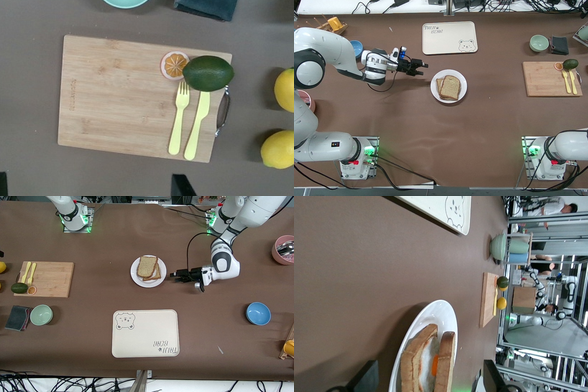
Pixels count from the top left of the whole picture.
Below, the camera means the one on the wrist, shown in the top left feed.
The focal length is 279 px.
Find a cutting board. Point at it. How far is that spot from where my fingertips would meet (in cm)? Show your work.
Where the fingertips would meet: pixel (91, 180), depth ≈ 16.4 cm
Cutting board: pixel (122, 97), depth ≈ 56.7 cm
Forward = object depth - fingertip depth = 56.7 - 16.4 = 40.3 cm
Right of the fingertips ≈ 3.6 cm
Down from the fingertips ≈ -2.4 cm
Distance = √(forward² + right² + down²) = √(40.3² + 3.6² + (-2.4)²) = 40.5 cm
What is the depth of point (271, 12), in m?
0.523
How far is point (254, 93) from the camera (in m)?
0.561
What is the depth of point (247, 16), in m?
0.527
